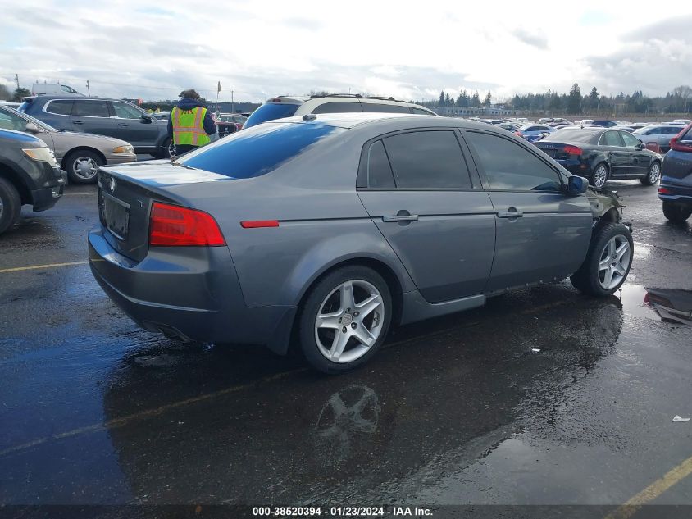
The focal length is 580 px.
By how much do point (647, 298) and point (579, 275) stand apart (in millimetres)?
818

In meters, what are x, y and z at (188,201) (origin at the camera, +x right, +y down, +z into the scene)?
(-0.86, -0.32, 3.15)

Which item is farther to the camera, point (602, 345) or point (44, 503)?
point (602, 345)

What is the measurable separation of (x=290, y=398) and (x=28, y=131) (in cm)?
858

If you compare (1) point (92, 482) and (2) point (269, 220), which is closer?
(1) point (92, 482)

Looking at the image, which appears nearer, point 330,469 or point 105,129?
point 330,469

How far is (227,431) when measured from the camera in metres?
3.08

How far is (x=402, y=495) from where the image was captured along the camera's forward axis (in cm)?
263

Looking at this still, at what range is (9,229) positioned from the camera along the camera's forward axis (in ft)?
24.6

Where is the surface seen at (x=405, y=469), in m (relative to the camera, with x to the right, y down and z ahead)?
(0.29, 1.03, 2.82)

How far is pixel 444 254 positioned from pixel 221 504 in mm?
2234

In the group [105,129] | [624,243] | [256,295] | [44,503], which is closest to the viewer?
[44,503]

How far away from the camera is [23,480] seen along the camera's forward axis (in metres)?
2.60

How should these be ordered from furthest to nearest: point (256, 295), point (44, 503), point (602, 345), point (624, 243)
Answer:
point (624, 243), point (602, 345), point (256, 295), point (44, 503)

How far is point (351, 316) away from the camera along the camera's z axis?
371 cm

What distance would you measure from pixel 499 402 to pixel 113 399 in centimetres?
229

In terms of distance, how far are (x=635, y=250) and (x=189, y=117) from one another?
683 cm

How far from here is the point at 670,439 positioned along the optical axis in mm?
3165

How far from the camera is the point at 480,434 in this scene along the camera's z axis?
10.3 ft

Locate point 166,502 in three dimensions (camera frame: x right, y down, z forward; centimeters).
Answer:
(-79, 107, 253)

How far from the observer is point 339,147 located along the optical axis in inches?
147

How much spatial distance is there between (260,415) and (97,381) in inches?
42.9

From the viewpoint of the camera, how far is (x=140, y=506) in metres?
2.50
